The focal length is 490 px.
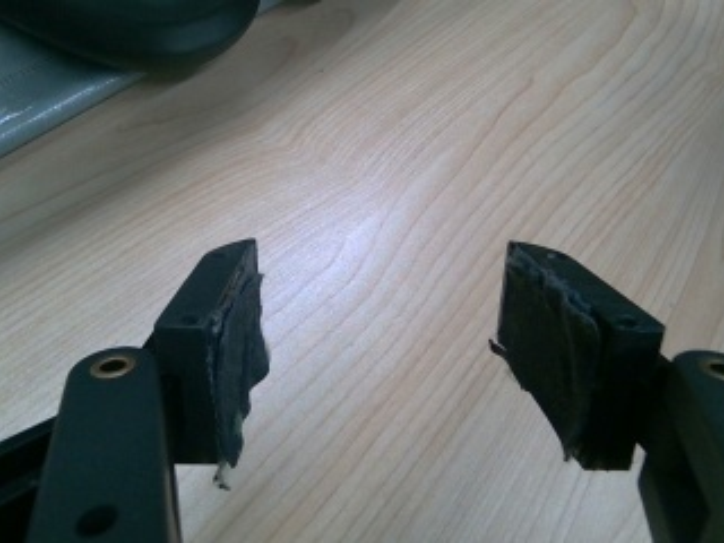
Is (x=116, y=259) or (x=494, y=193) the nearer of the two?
(x=116, y=259)

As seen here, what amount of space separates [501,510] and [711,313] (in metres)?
0.139

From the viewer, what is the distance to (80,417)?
5.9cm

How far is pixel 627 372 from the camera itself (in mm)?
76

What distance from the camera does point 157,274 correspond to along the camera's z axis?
16.8 cm

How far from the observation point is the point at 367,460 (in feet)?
0.520

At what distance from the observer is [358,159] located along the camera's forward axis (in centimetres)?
21.4

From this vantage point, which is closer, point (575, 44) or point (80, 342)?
point (80, 342)

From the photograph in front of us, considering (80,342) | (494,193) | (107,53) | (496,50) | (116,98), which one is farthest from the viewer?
(496,50)

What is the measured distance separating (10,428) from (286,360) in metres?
0.083

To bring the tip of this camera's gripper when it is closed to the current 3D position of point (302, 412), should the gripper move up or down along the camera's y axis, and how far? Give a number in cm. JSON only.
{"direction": "down", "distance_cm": 4.4}

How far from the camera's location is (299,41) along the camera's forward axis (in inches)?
9.39

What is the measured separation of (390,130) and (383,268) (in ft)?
0.238

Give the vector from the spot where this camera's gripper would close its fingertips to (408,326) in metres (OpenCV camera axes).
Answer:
(0.014, 0.019, 0.072)

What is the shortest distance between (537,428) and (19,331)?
177 mm

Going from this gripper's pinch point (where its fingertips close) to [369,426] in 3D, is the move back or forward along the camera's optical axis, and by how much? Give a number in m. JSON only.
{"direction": "forward", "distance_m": 0.052}

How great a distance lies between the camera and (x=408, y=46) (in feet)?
0.843

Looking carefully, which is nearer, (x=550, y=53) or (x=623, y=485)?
(x=623, y=485)

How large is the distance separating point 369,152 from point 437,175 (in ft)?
0.105

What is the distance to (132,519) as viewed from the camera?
46 millimetres

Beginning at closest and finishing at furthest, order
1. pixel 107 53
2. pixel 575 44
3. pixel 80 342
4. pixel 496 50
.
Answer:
pixel 80 342, pixel 107 53, pixel 496 50, pixel 575 44

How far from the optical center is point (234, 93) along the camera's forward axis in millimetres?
213

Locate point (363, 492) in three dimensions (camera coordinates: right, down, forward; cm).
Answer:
(0.0, 6.9, 15.4)

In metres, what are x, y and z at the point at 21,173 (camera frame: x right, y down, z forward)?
(-0.124, -0.036, 0.171)

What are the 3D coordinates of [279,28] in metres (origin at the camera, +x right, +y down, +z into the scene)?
(-0.041, -0.120, 0.239)

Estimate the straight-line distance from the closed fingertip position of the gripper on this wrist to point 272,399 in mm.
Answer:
70

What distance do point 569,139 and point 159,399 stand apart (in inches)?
9.73
